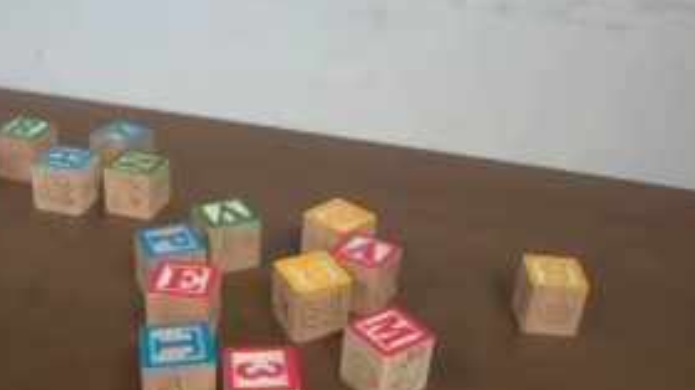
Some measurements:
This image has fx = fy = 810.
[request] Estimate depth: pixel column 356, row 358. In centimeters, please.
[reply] 36.5 centimeters
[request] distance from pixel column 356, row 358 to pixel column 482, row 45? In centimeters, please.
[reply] 30.6 centimeters
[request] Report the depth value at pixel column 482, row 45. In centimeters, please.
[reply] 59.1 centimeters
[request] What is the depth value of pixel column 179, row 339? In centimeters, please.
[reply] 34.5 centimeters
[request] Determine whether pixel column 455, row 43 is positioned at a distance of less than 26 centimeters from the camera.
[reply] no
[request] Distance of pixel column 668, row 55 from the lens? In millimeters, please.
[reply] 571 millimeters
